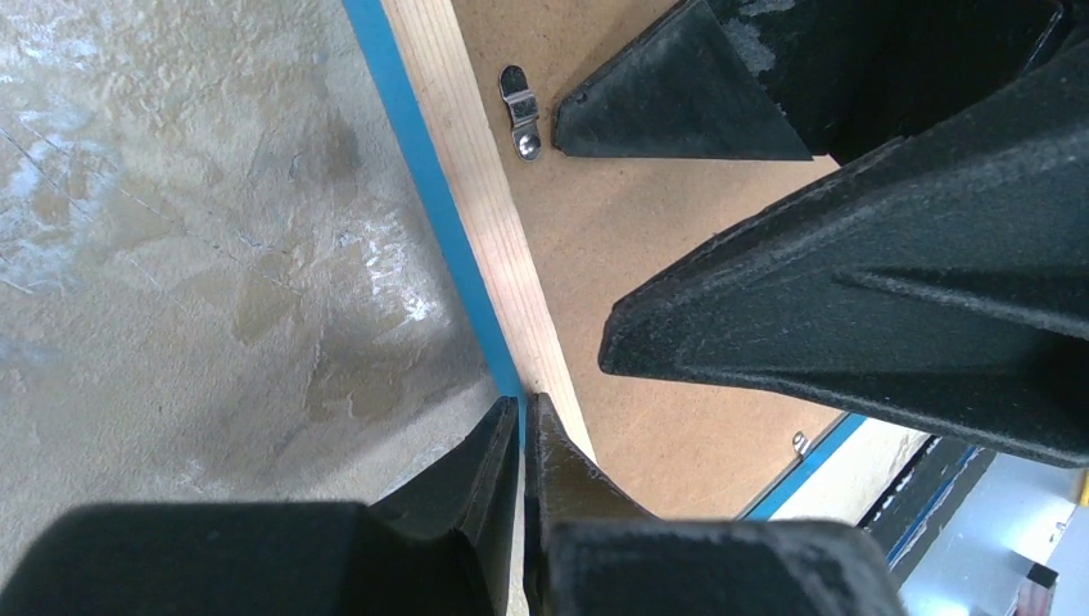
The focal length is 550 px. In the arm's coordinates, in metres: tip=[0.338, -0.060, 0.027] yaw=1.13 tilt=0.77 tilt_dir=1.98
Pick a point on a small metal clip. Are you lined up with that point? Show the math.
Small metal clip: at (515, 93)
Where the gripper would land if it went straight down: (497, 387)
Error right in the picture ≈ 0.004 m
Error up in the picture ≈ 0.079 m
Picture right, in the arm's axes = (cos(yaw), sin(yaw)) = (cos(1.13), sin(1.13)) = (0.427, 0.904)
Picture up, in the arm's axes = (-sin(yaw), cos(yaw)) = (-0.904, 0.427)
Move = error right × picture right + error up × picture up = 0.004 × (0.427, 0.904) + 0.079 × (-0.904, 0.427) = (-0.070, 0.037) m
Goal = tip + move = (0.338, -0.060) + (-0.070, 0.037) = (0.268, -0.023) m
Distance to move = √((-0.070)² + 0.037²) = 0.079 m
Lined up (within 0.02 m)? 0.079 ≥ 0.02, so no
